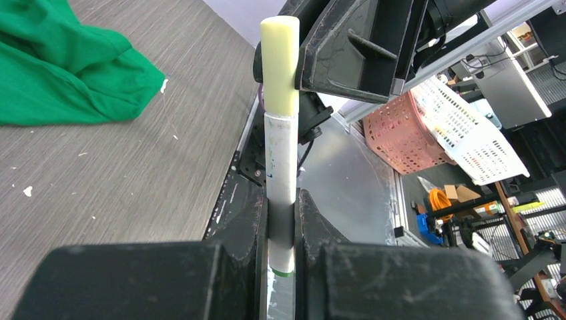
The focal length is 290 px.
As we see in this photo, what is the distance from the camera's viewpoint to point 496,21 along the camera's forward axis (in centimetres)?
60.8

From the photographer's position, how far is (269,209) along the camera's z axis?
123 millimetres

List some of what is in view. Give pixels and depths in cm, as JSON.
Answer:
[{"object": "white pen", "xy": [280, 153], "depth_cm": 11.0}, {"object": "pale yellow cap", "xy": [279, 63], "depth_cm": 9.3}]

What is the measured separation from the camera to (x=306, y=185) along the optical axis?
1.948 ft

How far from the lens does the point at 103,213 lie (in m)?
0.321

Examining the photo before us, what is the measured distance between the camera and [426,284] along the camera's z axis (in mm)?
32

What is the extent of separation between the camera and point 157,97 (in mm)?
436

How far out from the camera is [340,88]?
0.417 feet

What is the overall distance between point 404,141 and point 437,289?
0.859 m

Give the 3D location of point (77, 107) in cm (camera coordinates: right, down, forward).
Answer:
(-24.1, -6.4, 33.5)

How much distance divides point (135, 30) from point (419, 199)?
3560 millimetres

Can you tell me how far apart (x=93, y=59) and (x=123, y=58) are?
6.1 cm

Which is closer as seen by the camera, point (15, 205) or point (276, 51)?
point (276, 51)

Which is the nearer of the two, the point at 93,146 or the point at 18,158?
the point at 18,158

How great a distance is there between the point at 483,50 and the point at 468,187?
11.648ft

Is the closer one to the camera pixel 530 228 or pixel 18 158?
pixel 18 158

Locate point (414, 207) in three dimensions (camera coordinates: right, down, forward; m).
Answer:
(1.466, 0.509, 3.191)

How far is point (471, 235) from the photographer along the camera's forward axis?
129.52 inches
